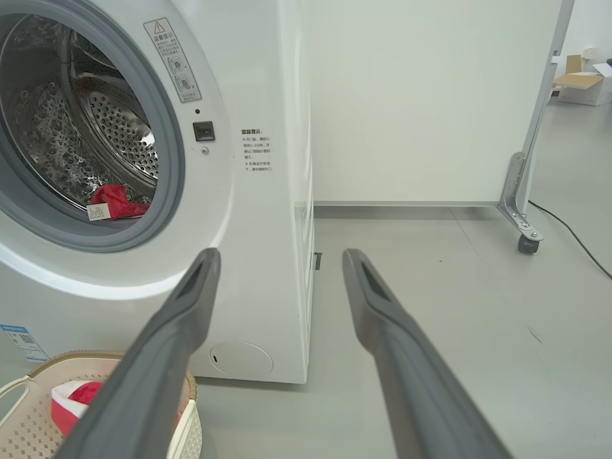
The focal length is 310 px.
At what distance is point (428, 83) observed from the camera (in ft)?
2.650

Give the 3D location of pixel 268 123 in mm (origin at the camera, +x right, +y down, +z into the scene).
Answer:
(-35, -96, 293)

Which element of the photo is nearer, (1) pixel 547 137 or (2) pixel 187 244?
(2) pixel 187 244

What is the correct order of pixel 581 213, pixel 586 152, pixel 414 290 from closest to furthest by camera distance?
pixel 414 290 → pixel 581 213 → pixel 586 152

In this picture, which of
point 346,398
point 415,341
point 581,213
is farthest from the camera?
point 581,213

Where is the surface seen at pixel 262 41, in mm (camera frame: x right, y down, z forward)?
(-37, -152, 264)

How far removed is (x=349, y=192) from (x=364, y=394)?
579 mm

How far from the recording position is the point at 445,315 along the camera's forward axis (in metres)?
0.665

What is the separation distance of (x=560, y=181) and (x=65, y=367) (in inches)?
60.74

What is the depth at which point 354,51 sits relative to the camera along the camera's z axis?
2.554 ft

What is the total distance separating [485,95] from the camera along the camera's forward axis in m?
0.817

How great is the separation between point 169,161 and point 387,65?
65.3cm

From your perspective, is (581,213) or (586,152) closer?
(581,213)

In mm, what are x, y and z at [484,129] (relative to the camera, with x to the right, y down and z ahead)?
(439, -246, 856)

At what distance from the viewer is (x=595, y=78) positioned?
234.0cm

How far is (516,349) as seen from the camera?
0.591m

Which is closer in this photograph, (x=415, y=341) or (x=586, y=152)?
(x=415, y=341)

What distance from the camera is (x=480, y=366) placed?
559 millimetres

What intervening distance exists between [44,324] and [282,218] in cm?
44.5

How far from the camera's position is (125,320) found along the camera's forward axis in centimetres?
42.8

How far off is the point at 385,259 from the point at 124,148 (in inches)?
26.31

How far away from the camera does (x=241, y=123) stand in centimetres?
29.2

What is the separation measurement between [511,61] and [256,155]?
2.490 feet
